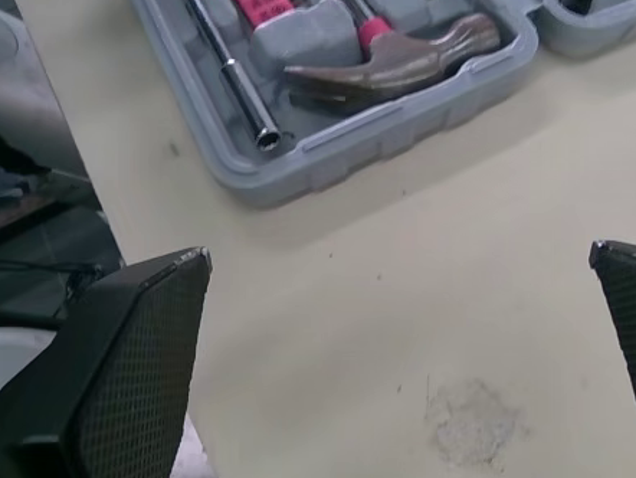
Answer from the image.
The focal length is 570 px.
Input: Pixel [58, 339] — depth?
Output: around 0.070 m
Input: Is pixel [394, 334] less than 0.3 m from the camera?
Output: yes
